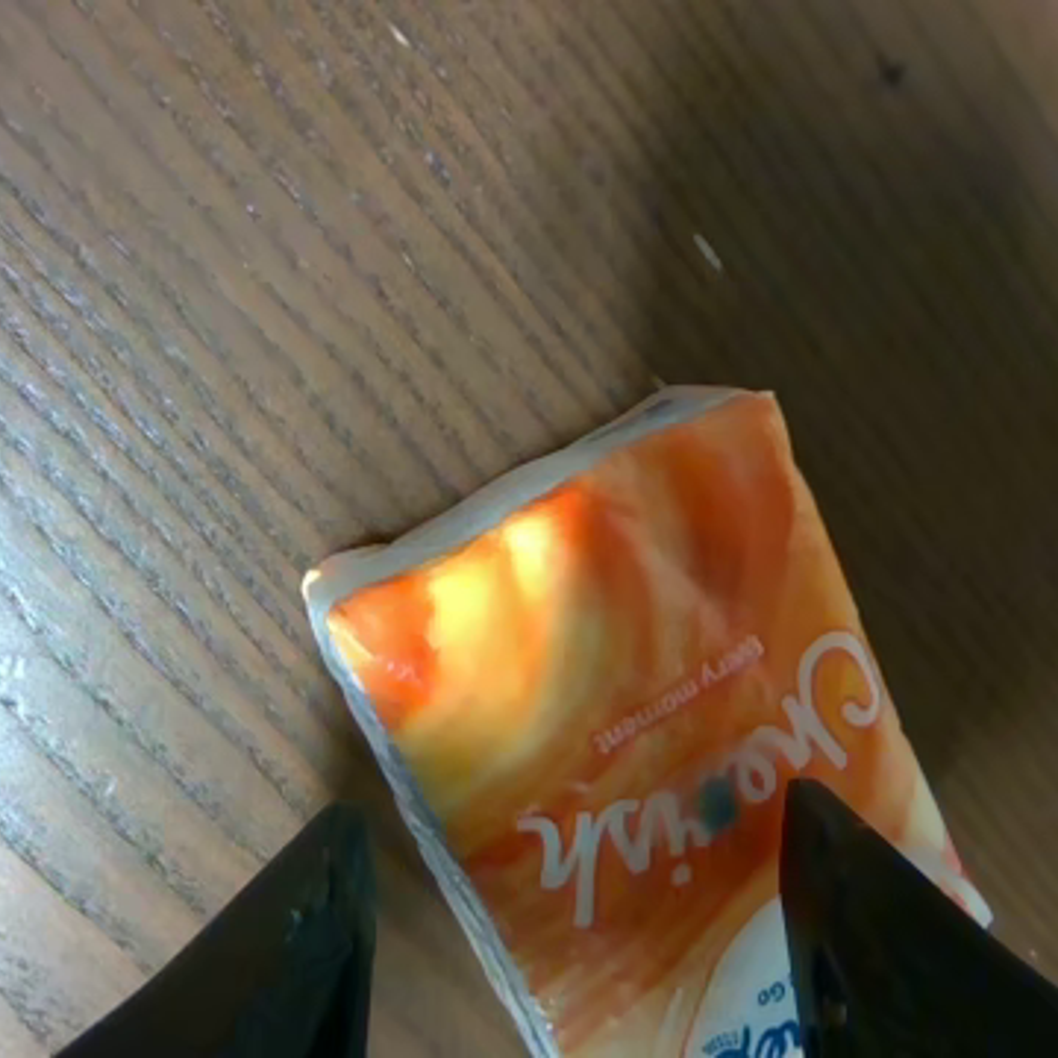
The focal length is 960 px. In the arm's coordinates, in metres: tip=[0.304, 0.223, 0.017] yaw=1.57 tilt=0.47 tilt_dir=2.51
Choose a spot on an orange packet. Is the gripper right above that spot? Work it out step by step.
Orange packet: at (650, 706)
Where the gripper would land: (553, 874)
Offset right in the image ≈ 0.009 m
Offset up in the image ≈ 0.017 m
Image right, in the arm's axes = (cos(yaw), sin(yaw)) = (cos(1.57), sin(1.57)) = (0.001, 1.000)
Image up, in the arm's axes = (-sin(yaw), cos(yaw)) = (-1.000, 0.001)
Move = offset right × image right + offset up × image up = 0.009 × (0.001, 1.000) + 0.017 × (-1.000, 0.001) = (-0.017, 0.009) m
Target = tip + move = (0.304, 0.223) + (-0.017, 0.009) = (0.287, 0.232) m
Length of the move = √((-0.017)² + 0.009²) = 0.019 m
Lined up (within 0.02 m)? 0.019 < 0.02, so yes
